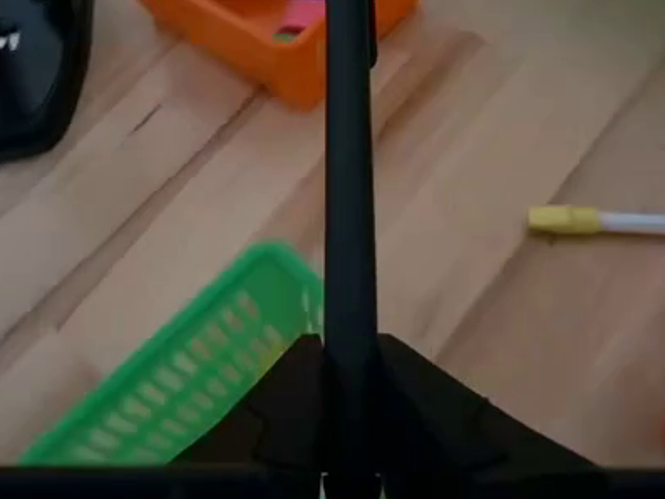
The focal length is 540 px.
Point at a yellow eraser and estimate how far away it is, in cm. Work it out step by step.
Pixel: (553, 220)
Edge pixels: (528, 220), (598, 220)
Apparent size = 598 - 528 = 70 px
Actual size ≈ 2.8 cm
Depth = focal length × actual size / apparent size = 540 × 2.8 / 70 = 21.6 cm
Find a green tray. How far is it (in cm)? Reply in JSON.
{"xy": [185, 379], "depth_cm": 18.9}
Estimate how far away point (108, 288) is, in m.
0.241
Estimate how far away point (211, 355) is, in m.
0.190
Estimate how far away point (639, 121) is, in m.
0.234
